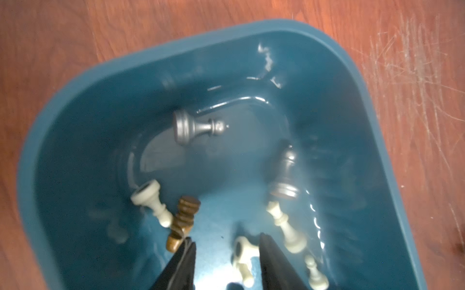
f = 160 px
1. Which lies at a smaller distance from the gripper's fingertips, the gold pawn @ [189, 203] or the silver pawn @ [188, 128]?
gold pawn
2. In the wrist camera image, which vertical direction is the silver pawn @ [188, 128] from the white pawn @ [294, 238]? Reply with down or up.
up
3. Assuming the gripper stays put, which way should the white pawn @ [294, 238] be moved to align with it? Answer left or right.
left
4. Hey, if I nudge the gripper 8 cm forward, are the fingertips going to end up past the white pawn @ [294, 238]?
yes
